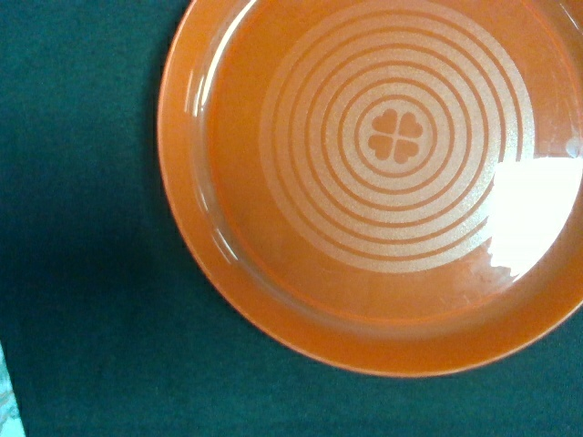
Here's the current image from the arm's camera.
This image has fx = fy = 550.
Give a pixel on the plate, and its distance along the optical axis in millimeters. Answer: x=392, y=182, 228mm
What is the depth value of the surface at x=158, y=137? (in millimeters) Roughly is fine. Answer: 212
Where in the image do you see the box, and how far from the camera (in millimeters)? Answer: can't see any box
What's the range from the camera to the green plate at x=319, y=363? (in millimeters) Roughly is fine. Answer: not in view
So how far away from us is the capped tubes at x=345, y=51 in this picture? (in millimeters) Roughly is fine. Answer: capped tubes not found
